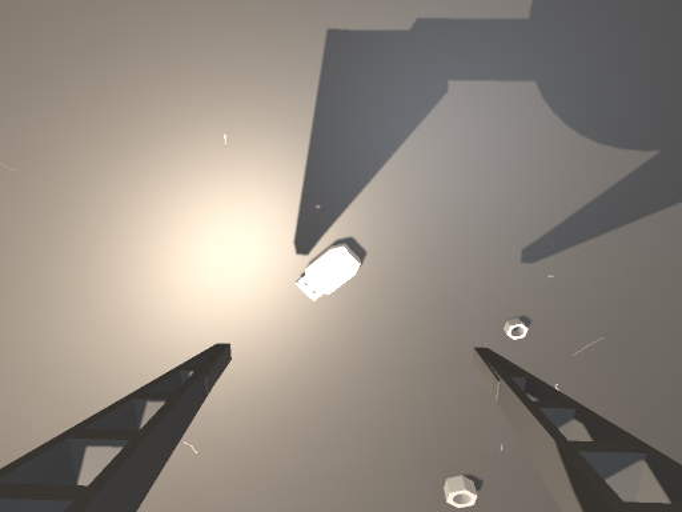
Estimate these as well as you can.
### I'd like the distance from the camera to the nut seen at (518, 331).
18.6 centimetres

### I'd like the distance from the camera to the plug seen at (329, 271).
16.9 centimetres

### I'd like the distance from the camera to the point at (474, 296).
18.0 centimetres

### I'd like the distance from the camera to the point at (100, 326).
20.5 centimetres

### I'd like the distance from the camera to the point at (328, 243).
17.2 centimetres

